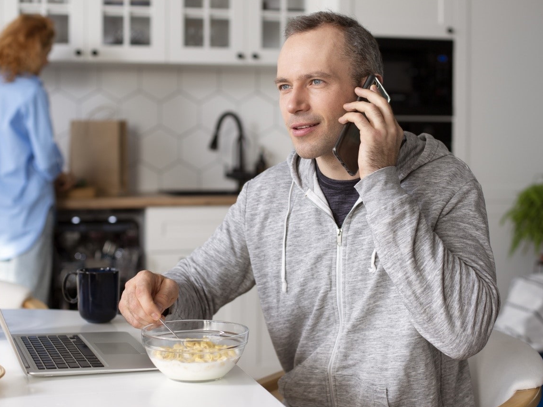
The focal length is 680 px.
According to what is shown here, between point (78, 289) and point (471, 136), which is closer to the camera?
point (78, 289)

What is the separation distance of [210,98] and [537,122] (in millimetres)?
1755

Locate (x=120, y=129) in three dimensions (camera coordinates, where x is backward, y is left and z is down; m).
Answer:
(-3.46, 0.77, -0.38)

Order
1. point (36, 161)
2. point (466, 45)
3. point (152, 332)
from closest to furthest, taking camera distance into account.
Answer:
1. point (152, 332)
2. point (36, 161)
3. point (466, 45)

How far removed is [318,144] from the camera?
1422 millimetres

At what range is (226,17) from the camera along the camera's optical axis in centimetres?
347

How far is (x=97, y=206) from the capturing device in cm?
313

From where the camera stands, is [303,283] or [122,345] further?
[303,283]

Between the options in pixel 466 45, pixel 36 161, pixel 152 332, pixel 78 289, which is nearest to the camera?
pixel 152 332

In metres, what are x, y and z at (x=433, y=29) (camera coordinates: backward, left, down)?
(-3.45, -0.82, -0.88)

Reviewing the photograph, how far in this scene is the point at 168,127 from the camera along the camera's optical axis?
3731 mm

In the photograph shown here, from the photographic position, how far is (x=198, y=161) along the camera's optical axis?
3.79m

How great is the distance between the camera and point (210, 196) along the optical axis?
134 inches

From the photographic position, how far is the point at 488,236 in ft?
4.27

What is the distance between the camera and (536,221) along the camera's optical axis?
338 centimetres

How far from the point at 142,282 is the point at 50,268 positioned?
1970mm

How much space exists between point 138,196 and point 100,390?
2.34 m

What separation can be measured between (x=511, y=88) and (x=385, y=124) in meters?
2.59

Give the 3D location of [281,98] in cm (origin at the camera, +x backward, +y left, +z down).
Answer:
(-150, -2, -23)

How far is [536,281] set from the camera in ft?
8.93

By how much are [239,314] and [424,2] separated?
5.90ft

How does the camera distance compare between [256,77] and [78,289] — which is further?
[256,77]

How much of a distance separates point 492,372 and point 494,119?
8.03 ft
